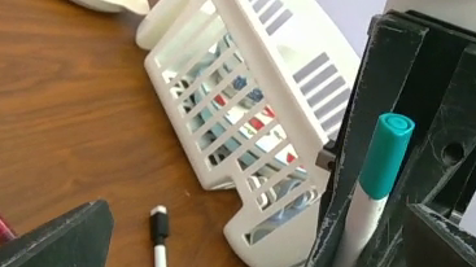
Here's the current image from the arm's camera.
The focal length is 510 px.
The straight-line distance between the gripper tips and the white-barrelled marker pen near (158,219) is 319 millimeters.
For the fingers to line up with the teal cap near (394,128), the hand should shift 46 millimeters to the right.
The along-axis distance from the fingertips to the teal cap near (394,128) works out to 33 millimeters.
